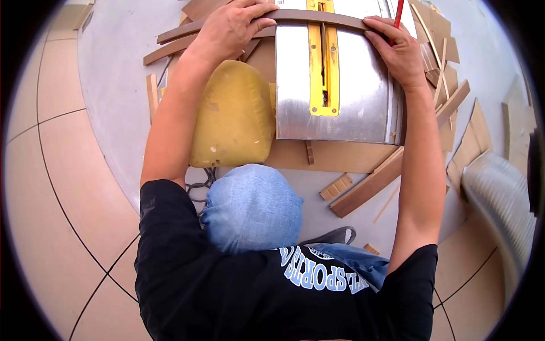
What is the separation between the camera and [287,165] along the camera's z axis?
1.949 ft

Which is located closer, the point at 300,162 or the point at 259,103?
the point at 259,103

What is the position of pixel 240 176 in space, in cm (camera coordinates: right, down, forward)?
(-4.5, 0.6, 23.5)

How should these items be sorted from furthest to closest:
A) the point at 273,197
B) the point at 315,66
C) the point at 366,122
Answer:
the point at 366,122, the point at 315,66, the point at 273,197

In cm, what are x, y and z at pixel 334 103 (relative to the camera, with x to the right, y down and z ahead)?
(10.1, -11.5, 26.7)

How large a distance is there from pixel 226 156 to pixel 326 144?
0.353m

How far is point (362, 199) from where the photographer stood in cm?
61.9

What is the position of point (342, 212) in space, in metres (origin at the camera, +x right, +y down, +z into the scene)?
(0.269, 0.159, 0.649)

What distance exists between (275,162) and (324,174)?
0.584 ft

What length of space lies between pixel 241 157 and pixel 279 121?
12.5 cm

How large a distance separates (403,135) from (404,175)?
8.3 cm

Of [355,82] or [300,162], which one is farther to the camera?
[300,162]

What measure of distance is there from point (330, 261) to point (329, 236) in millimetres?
440

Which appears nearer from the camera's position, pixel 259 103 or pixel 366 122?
pixel 366 122

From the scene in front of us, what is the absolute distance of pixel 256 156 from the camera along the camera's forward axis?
1.217 ft

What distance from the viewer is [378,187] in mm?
595

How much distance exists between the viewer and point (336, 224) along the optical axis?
27.10 inches

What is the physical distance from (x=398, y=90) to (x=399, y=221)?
250 millimetres

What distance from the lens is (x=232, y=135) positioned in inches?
12.93

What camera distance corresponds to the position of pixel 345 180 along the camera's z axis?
1.967 feet

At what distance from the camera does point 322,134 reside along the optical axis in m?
0.288

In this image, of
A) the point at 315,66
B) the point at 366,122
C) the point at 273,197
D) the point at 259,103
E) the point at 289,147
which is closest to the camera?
the point at 273,197

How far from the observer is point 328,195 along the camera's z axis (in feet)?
2.069
